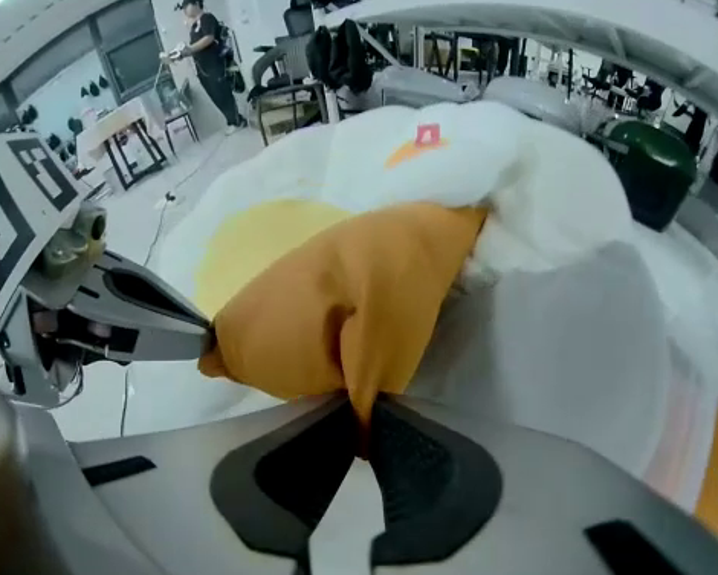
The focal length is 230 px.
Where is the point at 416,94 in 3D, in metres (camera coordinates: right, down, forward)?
(0.241, -0.823, 0.784)

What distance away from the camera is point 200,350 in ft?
0.479

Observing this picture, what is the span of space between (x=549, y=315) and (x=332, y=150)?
582 mm

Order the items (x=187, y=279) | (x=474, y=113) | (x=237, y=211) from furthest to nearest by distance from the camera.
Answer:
(x=237, y=211)
(x=187, y=279)
(x=474, y=113)

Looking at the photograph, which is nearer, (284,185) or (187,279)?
(187,279)

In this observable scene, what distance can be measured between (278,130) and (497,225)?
81.27 inches

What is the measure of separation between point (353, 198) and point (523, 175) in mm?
311

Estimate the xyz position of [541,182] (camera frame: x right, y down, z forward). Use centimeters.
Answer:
(23.8, -13.5, 23.5)

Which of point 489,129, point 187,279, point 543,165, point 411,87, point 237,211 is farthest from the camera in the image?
point 411,87

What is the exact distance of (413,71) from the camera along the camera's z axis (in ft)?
2.507

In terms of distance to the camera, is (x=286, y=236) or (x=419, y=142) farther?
(x=286, y=236)

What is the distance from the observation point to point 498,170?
26.6cm

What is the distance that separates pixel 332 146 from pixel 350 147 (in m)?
0.075

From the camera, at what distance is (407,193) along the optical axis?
0.297 metres

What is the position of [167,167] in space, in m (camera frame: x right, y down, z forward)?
(-1.876, -1.144, 1.706)

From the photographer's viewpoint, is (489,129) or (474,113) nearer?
(489,129)

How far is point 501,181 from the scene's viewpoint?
0.263 m

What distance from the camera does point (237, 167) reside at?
550 mm

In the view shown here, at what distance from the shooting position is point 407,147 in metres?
0.353

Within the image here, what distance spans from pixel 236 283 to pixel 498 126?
1.690ft

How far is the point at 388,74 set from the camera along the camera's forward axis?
2.521ft

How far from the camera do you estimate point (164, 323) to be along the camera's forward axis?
12.0 centimetres

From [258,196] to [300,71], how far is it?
3.911ft
